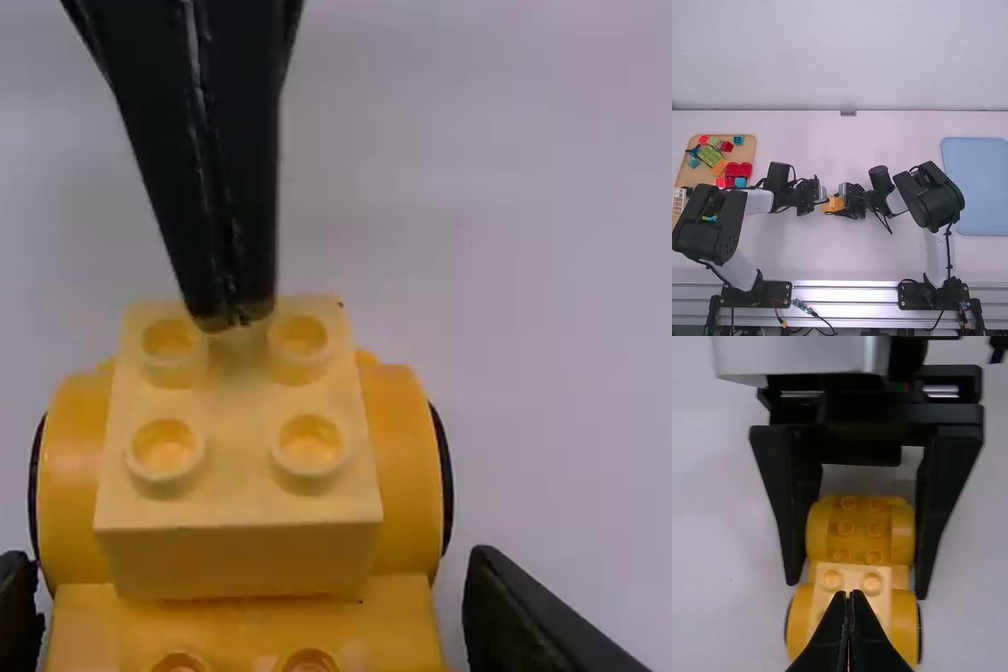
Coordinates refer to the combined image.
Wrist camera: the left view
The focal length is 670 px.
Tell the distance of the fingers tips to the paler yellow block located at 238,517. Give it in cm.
2.3 centimeters
